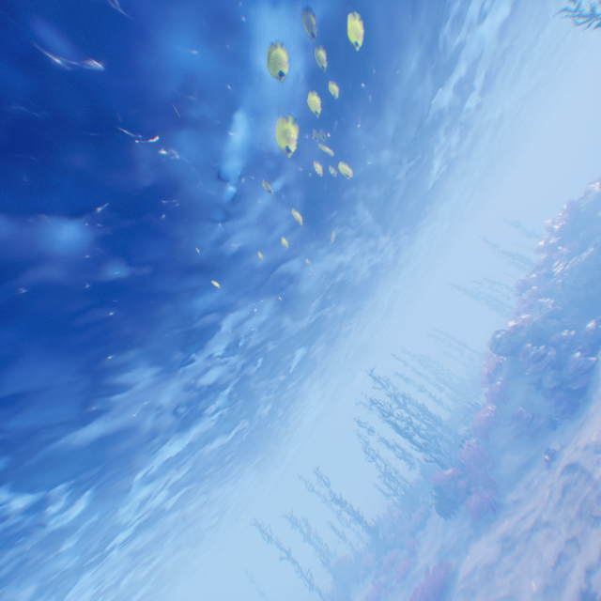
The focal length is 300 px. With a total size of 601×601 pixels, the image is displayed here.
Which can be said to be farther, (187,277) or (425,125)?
(425,125)

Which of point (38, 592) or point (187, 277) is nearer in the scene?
point (187, 277)

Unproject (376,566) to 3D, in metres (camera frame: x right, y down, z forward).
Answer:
(5.41, 19.06, 21.52)

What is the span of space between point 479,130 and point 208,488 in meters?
36.7

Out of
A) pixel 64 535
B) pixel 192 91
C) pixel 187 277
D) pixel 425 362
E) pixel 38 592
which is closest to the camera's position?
pixel 192 91

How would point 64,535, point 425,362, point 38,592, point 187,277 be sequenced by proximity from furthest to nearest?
point 425,362, point 38,592, point 64,535, point 187,277

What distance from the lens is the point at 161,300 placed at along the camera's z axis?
8.94 meters

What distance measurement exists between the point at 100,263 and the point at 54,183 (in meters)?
1.95

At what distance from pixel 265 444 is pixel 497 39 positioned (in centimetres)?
3599

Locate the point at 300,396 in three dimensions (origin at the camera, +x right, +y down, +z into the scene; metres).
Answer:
(-0.05, 9.84, 30.72)

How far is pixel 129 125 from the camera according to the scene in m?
5.78

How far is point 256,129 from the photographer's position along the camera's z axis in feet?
26.4

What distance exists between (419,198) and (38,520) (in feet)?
87.9

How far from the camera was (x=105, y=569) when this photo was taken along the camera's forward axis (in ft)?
58.0

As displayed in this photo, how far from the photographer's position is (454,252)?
2499 inches

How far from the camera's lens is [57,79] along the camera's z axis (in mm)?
4699

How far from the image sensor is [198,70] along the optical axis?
6156 mm

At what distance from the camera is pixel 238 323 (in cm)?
1315

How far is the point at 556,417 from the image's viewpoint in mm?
12930

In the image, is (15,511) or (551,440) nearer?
(15,511)

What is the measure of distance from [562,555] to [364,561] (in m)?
19.4

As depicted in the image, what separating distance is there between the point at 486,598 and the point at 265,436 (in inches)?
861

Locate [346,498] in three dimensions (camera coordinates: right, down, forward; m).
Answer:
(10.71, 45.55, 69.25)
